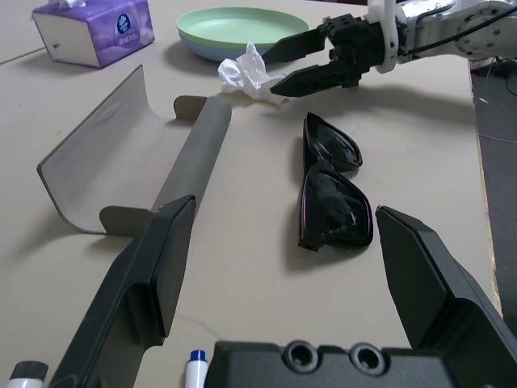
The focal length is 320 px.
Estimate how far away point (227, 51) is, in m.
0.40
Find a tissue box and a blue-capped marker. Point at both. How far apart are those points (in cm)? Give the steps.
Tissue box: at (94, 34), depth ≈ 39.4 cm
Blue-capped marker: at (196, 369), depth ≈ 15.4 cm
Difference across the image ≈ 33.5 cm
Depth difference = 39.4 - 15.4 = 24.0 cm
Distance = sqrt(difference across the image^2 + depth difference^2) = sqrt(33.5^2 + 24.0^2) = 41.2 cm
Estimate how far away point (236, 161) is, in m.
0.28
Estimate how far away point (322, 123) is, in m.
0.29
